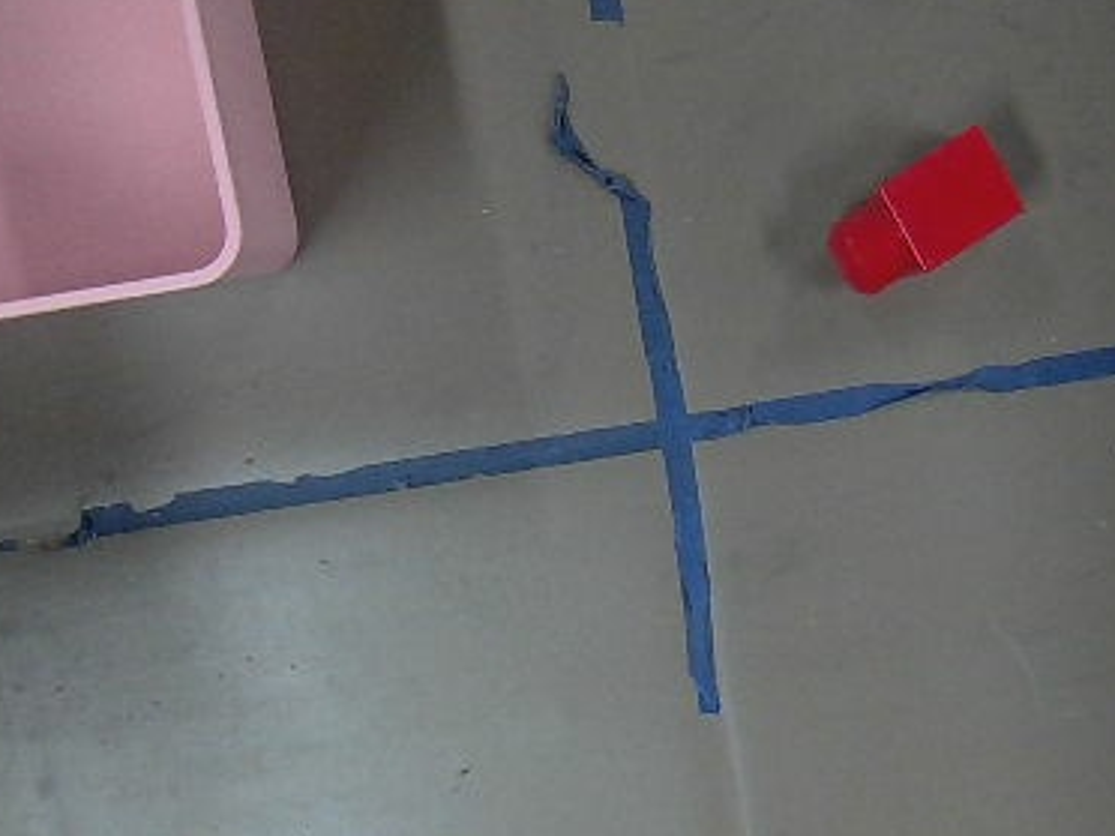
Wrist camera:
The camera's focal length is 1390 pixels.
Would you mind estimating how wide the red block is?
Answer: Approximately 3.3cm
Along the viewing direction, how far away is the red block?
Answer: Approximately 43.7cm
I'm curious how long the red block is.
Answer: Approximately 6.0cm
